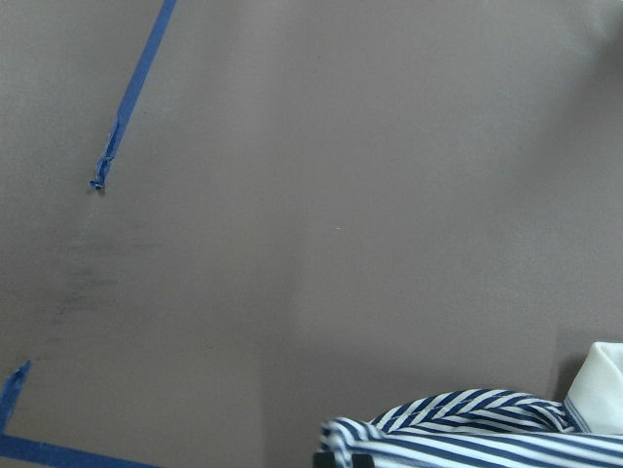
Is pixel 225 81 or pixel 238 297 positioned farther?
pixel 225 81

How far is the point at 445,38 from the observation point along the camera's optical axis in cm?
34.9

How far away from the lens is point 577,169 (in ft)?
1.026

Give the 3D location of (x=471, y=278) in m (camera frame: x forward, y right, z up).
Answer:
(0.280, 0.099, -0.026)

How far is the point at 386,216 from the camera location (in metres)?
0.292

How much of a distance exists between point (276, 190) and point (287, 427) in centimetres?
14.2

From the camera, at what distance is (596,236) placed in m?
0.295

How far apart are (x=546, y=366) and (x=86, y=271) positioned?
277mm

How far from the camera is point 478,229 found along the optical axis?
0.960 ft

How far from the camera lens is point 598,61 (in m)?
0.349

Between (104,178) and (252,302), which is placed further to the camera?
(104,178)

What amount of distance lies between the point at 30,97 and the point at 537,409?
1.228ft

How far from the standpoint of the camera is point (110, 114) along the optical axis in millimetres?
309

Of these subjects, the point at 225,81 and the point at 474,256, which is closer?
the point at 474,256

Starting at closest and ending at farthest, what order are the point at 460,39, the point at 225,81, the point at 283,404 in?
the point at 283,404
the point at 225,81
the point at 460,39

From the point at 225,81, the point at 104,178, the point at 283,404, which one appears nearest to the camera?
the point at 283,404

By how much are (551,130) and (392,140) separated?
116mm

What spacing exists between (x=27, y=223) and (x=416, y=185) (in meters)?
0.247

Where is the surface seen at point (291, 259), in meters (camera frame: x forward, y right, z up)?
(0.278, -0.013, -0.014)

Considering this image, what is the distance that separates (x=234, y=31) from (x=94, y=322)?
0.749 ft

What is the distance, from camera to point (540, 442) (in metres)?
0.219

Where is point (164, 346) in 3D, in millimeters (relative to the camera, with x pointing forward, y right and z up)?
(256, -84, -62)

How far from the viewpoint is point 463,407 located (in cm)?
24.8
